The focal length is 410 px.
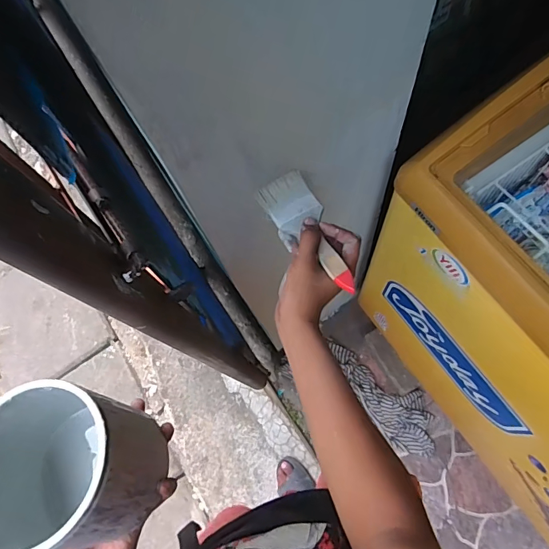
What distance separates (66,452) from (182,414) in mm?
1108

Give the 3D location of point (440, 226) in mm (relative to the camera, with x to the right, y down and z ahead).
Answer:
(247, -72, 615)

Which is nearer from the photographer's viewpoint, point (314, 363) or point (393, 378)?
point (314, 363)

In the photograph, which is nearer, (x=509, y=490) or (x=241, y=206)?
(x=241, y=206)

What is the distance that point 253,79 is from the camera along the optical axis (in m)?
0.422

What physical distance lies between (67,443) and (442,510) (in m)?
1.123

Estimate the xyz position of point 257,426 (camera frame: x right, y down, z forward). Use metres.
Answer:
(-0.057, 0.515, 1.393)

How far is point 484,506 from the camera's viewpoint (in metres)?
1.143

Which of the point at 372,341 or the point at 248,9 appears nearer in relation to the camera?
the point at 248,9

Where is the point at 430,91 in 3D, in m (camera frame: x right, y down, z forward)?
(0.362, -0.424, 0.954)

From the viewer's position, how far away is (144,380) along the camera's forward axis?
5.475 feet

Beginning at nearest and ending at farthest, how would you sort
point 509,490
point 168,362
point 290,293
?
point 290,293, point 509,490, point 168,362

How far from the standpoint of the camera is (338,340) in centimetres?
133.7

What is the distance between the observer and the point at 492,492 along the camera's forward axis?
114.0 cm

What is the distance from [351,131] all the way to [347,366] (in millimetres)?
906

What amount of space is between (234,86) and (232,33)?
4.7cm

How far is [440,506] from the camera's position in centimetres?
117.0

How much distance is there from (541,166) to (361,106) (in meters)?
0.484

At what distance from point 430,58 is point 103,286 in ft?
2.920

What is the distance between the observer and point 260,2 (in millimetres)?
381

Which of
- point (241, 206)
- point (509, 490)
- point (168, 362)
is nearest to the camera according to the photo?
point (241, 206)

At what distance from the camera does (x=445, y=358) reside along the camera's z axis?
2.888 ft

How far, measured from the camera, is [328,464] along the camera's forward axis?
0.413 metres
